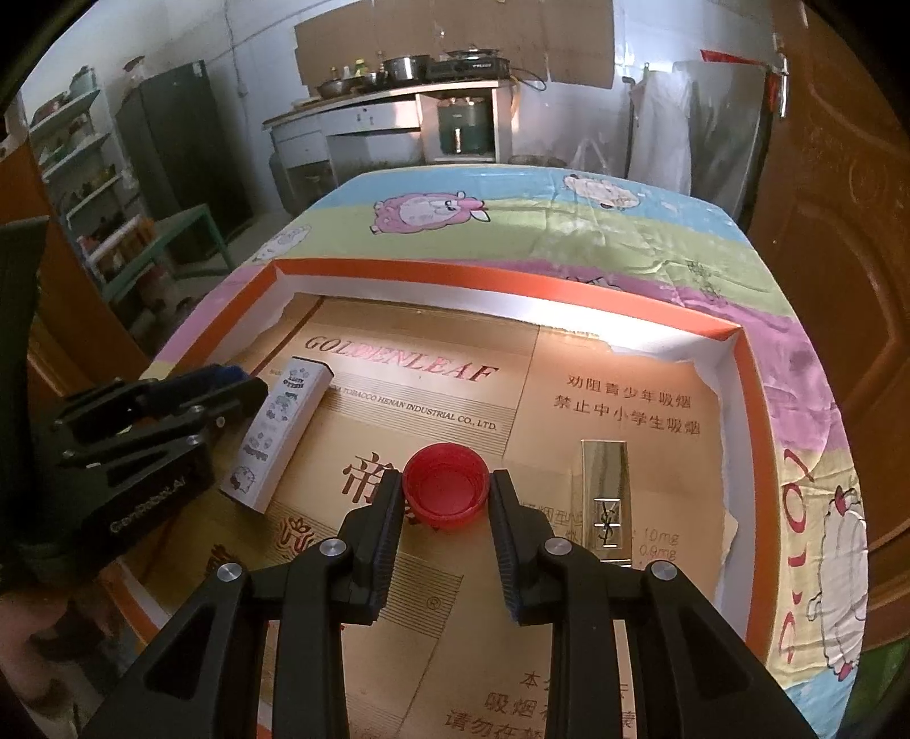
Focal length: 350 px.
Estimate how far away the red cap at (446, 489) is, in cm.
12.5
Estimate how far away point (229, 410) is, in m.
0.137
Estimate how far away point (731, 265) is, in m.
0.229
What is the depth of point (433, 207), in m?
0.317
